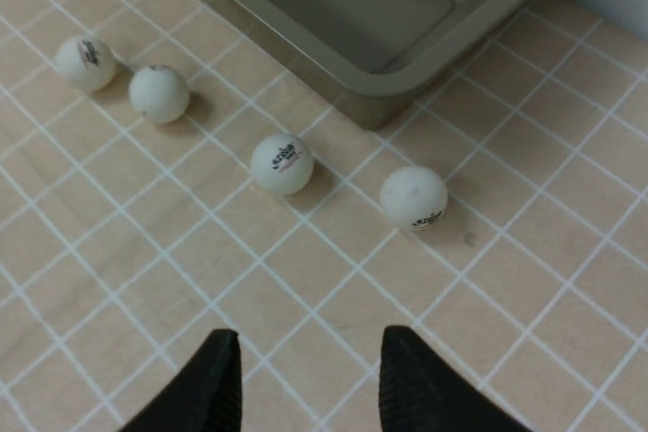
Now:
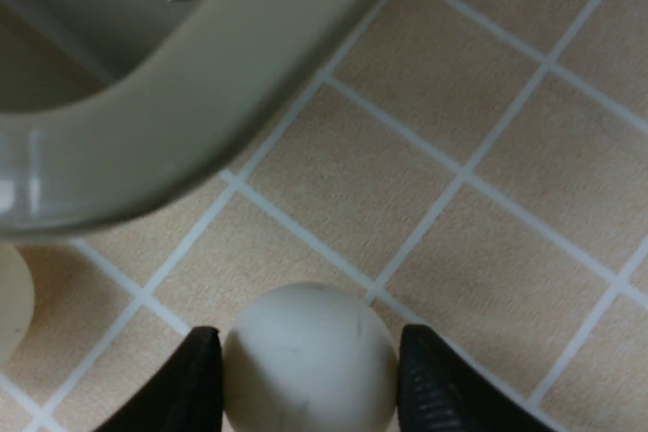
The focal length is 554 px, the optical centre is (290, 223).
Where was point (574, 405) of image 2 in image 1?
[520, 232]
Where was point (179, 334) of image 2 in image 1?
[360, 195]
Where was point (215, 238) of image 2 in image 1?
[376, 162]
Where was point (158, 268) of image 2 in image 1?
[352, 170]
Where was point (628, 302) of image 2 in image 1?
[544, 198]
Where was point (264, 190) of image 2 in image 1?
[396, 146]
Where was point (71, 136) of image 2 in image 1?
[389, 80]
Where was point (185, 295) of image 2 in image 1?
[363, 181]
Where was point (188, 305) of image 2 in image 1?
[364, 184]
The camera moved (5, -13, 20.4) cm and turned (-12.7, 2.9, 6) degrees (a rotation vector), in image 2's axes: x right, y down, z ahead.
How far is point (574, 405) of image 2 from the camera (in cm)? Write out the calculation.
Match in image 1: (520, 232)
Lens distortion: small
Corrected for the turn = (520, 232) rotated by (12.7, -2.9, -6) degrees = (486, 86)
Parallax in y = 86 − 405 = -319 px
Pixels from centre = 86 − 223 = -137 px
Depth = (focal length × move down − pixels from centre × move ahead) ÷ parallax = (554 × (-13) − (-137) × 20.4) ÷ (-319) = (-7202 − (-2794.8)) ÷ (-319) = -4407.2 ÷ (-319) = 13.8 cm
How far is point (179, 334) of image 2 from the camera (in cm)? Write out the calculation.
Match in image 1: (360, 195)
Lens distortion: small
Corrected for the turn = (360, 195) rotated by (12.7, -2.9, -6) degrees = (324, 63)
Parallax in y = 63 − 334 = -271 px
Pixels from centre = 63 − 223 = -160 px
Depth = (focal length × move down − pixels from centre × move ahead) ÷ parallax = (554 × (-13) − (-160) × 20.4) ÷ (-271) = (-7202 − (-3264)) ÷ (-271) = -3938 ÷ (-271) = 14.5 cm
